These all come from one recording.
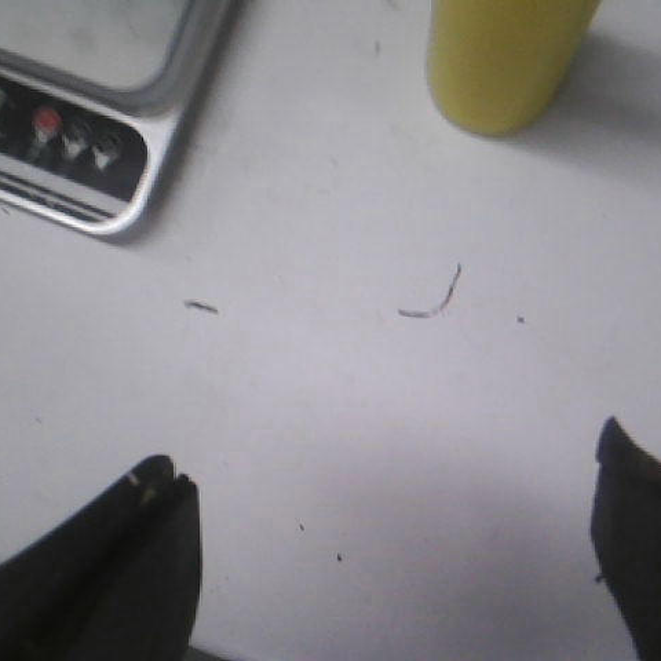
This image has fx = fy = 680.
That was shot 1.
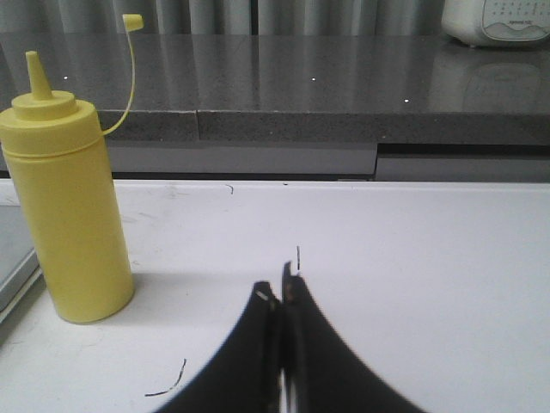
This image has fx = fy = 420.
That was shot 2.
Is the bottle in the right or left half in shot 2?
left
